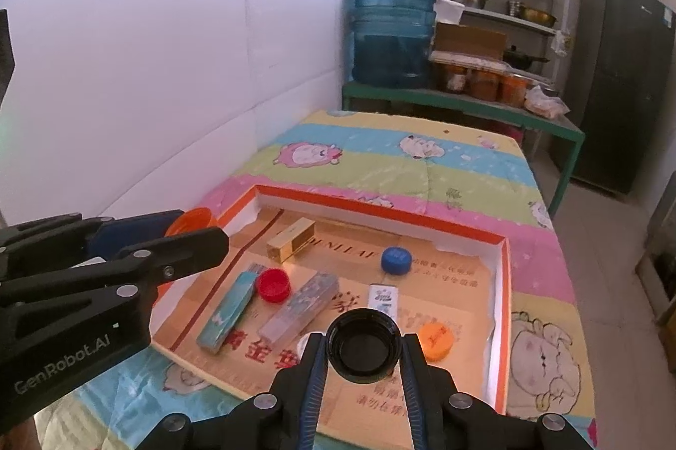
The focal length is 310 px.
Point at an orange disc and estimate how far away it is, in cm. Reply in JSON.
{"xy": [436, 338], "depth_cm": 23.0}
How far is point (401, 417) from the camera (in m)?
0.197
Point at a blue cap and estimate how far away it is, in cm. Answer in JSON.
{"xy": [397, 260], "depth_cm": 29.0}
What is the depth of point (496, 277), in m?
0.286
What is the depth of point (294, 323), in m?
0.231
